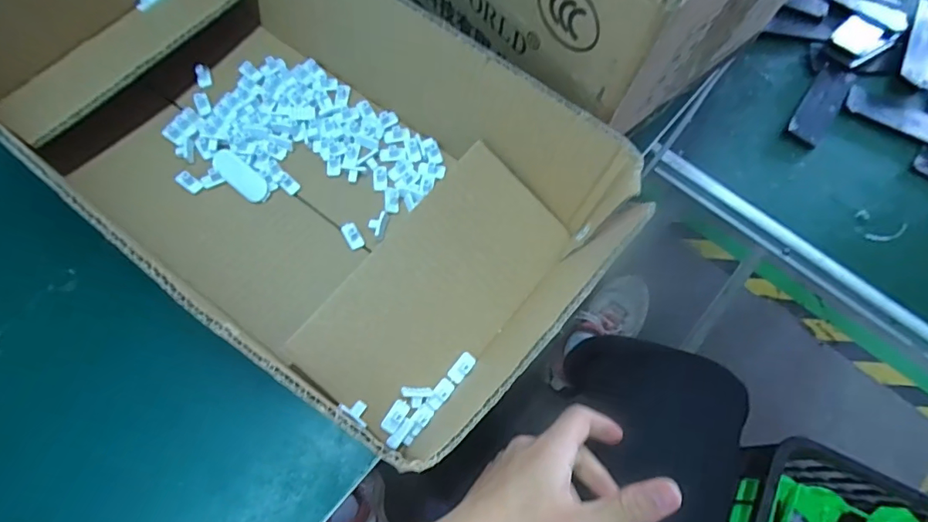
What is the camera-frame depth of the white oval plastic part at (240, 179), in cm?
36.1
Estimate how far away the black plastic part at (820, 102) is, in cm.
42.9
